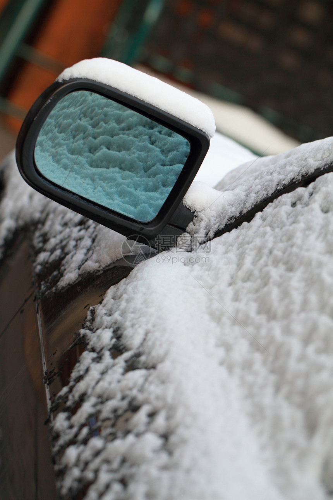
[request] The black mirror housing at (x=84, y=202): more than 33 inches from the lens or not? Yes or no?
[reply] No.
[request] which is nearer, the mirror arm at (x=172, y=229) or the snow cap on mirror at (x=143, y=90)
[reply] snow cap on mirror
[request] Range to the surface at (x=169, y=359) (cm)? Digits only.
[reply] 45.3
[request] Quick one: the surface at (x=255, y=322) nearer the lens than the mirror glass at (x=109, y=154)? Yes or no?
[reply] Yes.
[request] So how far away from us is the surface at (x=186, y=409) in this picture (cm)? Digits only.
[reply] 41.5
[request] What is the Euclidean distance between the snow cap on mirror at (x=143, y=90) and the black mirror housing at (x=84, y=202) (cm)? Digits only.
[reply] 15.4
